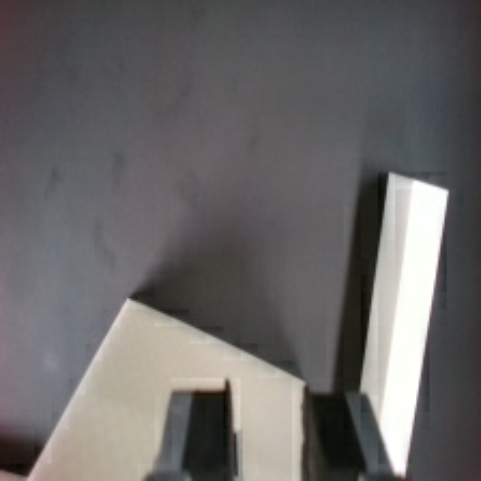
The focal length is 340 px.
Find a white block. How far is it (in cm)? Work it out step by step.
Pixel: (413, 222)
Endpoints: (370, 321), (425, 329)
Size in pixels = √((425 - 370)² + (329 - 321)²) = 56 px
Actual size ≈ 3.3 cm
Depth = focal length · actual size / size in pixels = 340 · 3.3 / 56 = 20.0 cm
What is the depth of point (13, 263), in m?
0.21
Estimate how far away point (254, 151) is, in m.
0.21
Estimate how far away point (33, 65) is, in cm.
19.9
